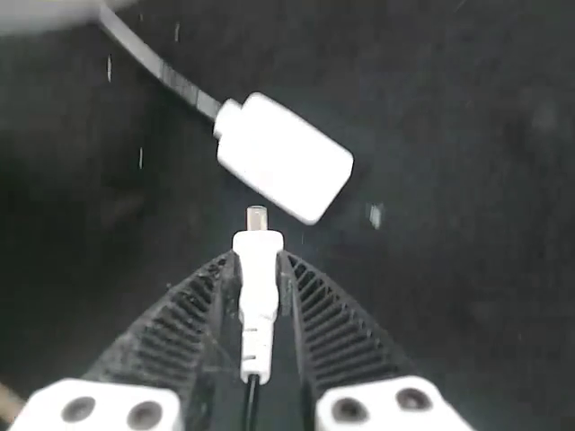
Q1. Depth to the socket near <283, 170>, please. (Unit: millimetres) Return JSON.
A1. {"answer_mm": 161}

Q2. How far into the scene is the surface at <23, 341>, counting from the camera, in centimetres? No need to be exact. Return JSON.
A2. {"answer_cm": 18}

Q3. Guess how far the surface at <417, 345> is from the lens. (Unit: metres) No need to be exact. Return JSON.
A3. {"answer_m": 0.19}

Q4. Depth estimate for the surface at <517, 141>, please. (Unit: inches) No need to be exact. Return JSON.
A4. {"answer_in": 7}

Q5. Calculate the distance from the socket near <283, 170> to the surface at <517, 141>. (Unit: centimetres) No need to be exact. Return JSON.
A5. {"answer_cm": 10}

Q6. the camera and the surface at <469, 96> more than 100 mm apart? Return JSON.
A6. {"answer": true}

